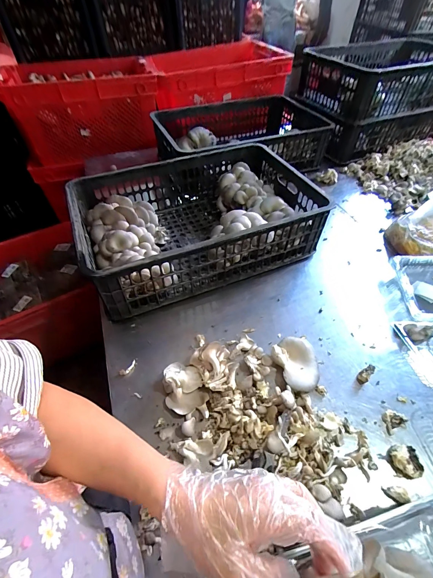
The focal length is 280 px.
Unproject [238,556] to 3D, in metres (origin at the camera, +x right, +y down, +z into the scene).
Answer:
(0.017, 0.211, 0.220)

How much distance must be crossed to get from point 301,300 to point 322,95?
0.811 meters

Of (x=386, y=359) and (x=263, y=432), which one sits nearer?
(x=263, y=432)

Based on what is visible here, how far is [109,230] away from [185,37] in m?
1.006

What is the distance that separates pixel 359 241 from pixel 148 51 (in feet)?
5.373

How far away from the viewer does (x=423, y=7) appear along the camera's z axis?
1.200 m

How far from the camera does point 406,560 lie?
26.8 centimetres

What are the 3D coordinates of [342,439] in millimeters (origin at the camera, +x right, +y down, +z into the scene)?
(215, 258, 477)

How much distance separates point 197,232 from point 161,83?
2.529ft

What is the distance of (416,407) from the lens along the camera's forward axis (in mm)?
511

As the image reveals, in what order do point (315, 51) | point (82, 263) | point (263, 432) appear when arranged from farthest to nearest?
point (315, 51)
point (82, 263)
point (263, 432)

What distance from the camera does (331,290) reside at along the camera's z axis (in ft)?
2.293

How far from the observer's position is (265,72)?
1.107 m

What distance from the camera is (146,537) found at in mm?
402

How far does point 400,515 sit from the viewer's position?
0.325 m

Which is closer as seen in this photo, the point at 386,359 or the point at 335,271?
the point at 386,359

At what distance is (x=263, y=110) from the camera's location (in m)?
1.153

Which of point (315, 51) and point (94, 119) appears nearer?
point (315, 51)

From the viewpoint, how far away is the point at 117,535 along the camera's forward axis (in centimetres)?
32.5

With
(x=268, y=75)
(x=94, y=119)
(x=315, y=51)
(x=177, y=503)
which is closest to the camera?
(x=177, y=503)

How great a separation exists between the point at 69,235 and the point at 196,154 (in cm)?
66.8

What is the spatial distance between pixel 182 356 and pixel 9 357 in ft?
1.134

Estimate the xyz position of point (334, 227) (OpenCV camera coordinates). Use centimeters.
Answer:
(35.9, -18.6, 85.3)
